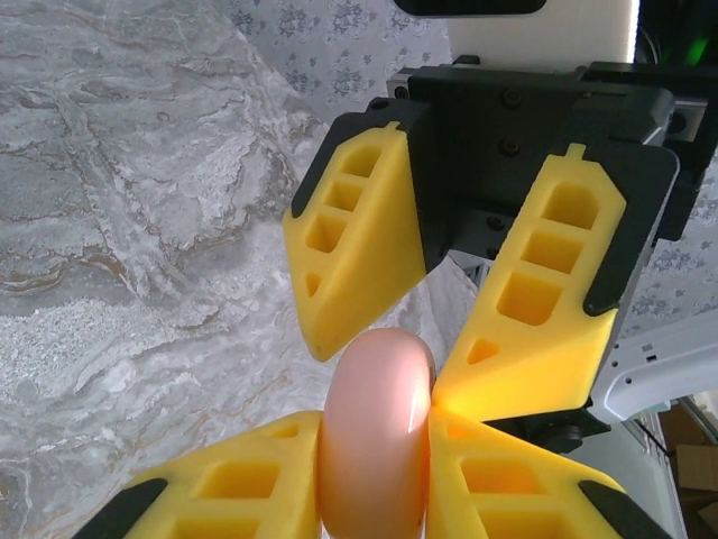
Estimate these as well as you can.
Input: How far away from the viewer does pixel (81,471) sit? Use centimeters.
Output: 25 centimeters.
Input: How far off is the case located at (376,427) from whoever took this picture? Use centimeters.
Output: 8 centimeters.
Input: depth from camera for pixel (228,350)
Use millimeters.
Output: 354 millimeters.
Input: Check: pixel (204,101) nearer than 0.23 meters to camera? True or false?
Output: False.
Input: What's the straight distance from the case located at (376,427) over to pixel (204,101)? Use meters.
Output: 0.49 meters.
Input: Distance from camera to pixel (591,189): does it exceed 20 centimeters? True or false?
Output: False.
